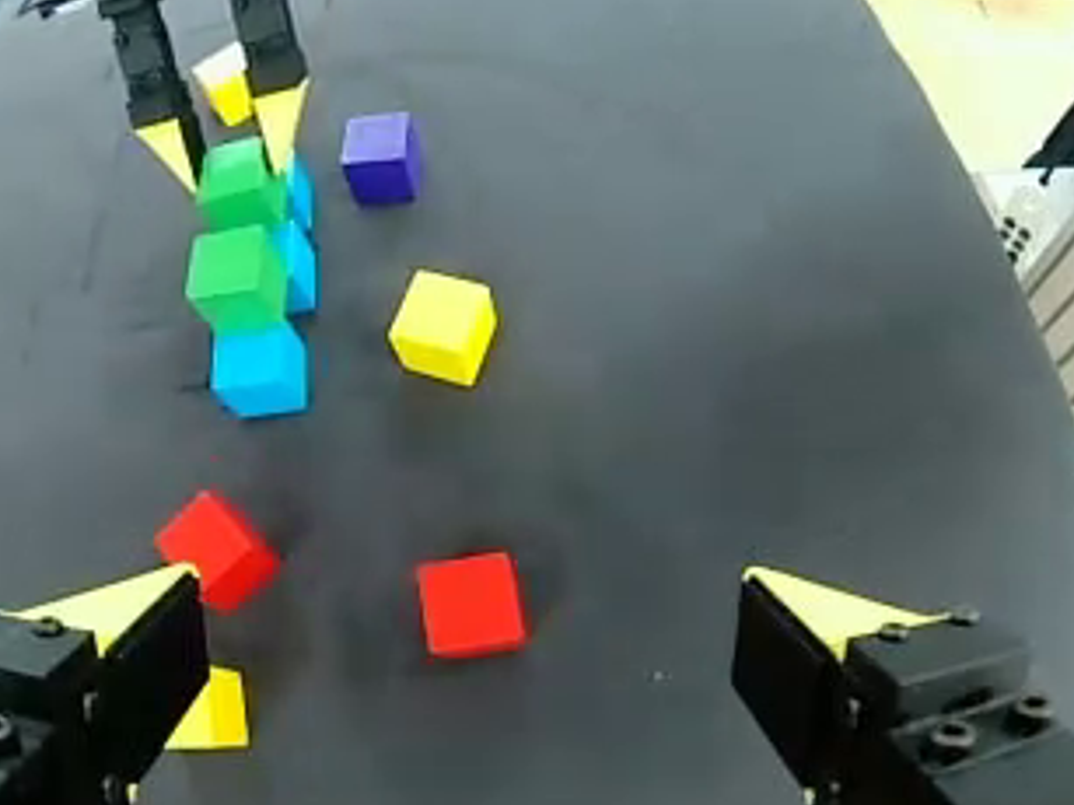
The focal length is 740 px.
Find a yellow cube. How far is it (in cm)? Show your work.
Location: (446, 327)
Edges: (427, 375), (459, 279)
Apparent span = √((459 - 427)² + (375 - 279)²) = 101 px
Physical span ≈ 3.9 cm
Distance = focal length × physical span / apparent span = 740 × 3.9 / 101 = 28.6 cm
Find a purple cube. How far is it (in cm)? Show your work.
Location: (383, 138)
Edges: (383, 113), (383, 204)
Apparent span = 204 - 113 = 91 px
Physical span ≈ 4.3 cm
Distance = focal length × physical span / apparent span = 740 × 4.3 / 91 = 35.0 cm
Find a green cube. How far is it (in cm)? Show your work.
Location: (236, 274)
Edges: (227, 233), (243, 329)
Apparent span = √((243 - 227)² + (329 - 233)²) = 97 px
Physical span ≈ 3.8 cm
Distance = focal length × physical span / apparent span = 740 × 3.8 / 97 = 29.0 cm
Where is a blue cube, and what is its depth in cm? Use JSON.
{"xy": [260, 372], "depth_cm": 27.9}
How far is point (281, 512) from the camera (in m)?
0.28
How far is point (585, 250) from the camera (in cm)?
32.2
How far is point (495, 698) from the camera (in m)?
0.23
